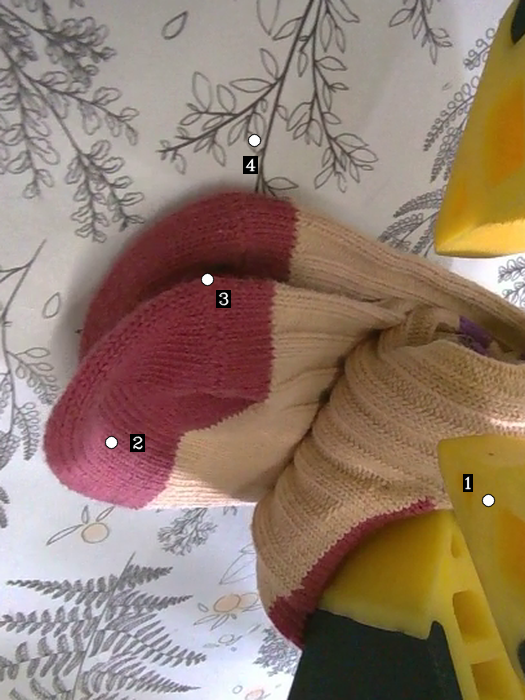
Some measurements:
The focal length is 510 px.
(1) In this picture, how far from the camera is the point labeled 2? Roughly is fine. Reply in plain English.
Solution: Relative to the camera, the point labeled 2 sits at a depth of 4 inches.
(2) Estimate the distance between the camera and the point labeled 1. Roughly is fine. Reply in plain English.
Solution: Relative to the camera, the point labeled 1 sits at a depth of 3 inches.
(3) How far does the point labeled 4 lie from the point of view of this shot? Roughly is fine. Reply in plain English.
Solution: The range from the camera to the point labeled 4 is 4 inches.
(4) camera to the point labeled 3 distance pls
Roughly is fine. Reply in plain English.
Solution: From the viewpoint of this photo, the point labeled 3 is 4 inches away.
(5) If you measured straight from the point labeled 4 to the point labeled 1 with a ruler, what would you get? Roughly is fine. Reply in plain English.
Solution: The distance from the point labeled 4 to the point labeled 1 is 3 inches.
